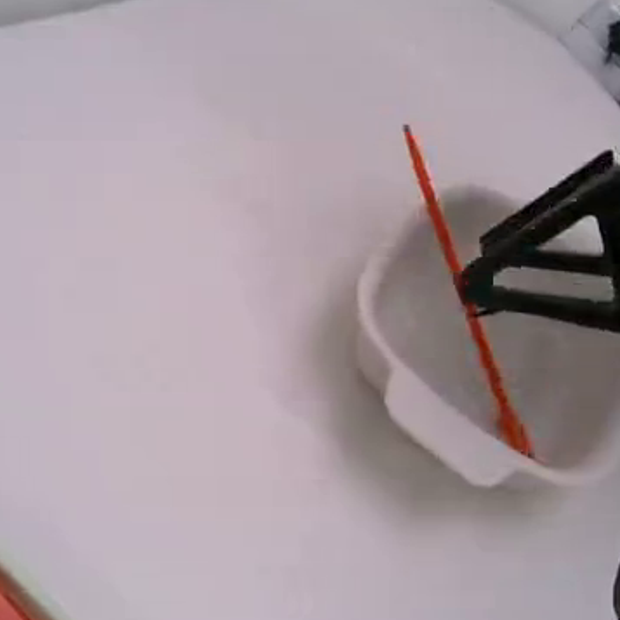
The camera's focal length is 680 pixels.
Q: Would you need to slide right to line up with the white bowl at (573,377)? True or false?
A: True
Q: how far forward along the gripper's pointing direction is the white bowl relative to the finger tips
(in cm) Just the number.
A: 26.1
